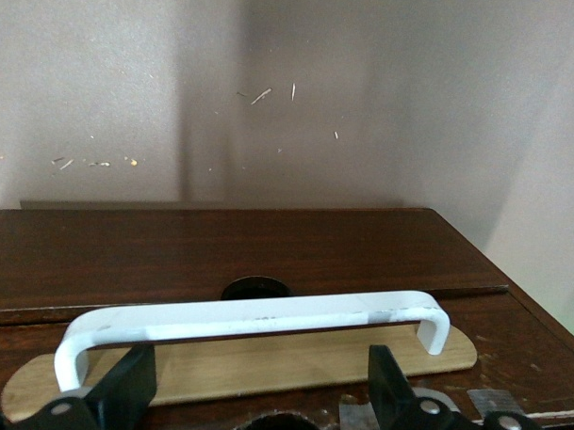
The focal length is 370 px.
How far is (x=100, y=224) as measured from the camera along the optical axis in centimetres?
24.3

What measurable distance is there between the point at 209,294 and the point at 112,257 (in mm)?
67

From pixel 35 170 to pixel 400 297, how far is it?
25.0 cm

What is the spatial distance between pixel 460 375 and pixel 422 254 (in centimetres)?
10.0

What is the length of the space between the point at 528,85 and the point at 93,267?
340mm

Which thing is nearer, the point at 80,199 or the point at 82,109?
the point at 82,109

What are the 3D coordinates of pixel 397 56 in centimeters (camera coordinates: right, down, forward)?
(7.9, -11.3, 26.1)

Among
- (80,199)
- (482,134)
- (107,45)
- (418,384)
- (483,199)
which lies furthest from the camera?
(483,199)

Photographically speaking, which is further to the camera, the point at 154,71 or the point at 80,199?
the point at 80,199

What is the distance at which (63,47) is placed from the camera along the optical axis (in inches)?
8.62

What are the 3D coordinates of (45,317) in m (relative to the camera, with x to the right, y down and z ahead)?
(-0.114, 0.048, 0.170)

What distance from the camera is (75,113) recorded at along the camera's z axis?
23.7 centimetres

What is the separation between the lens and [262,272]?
215 millimetres

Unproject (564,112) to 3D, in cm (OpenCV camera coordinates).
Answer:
(23.4, -8.7, 30.8)

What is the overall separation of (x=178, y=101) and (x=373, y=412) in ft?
0.71

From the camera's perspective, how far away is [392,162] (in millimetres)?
300

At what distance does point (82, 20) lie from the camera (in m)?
0.21

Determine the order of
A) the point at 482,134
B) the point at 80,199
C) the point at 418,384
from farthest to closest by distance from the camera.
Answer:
the point at 482,134 > the point at 80,199 > the point at 418,384

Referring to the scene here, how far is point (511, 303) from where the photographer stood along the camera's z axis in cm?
21.7

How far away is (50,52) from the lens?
0.22 m

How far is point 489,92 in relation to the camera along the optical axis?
0.29 m

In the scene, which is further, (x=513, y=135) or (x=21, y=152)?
(x=513, y=135)

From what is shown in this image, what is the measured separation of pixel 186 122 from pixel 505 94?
0.25 metres
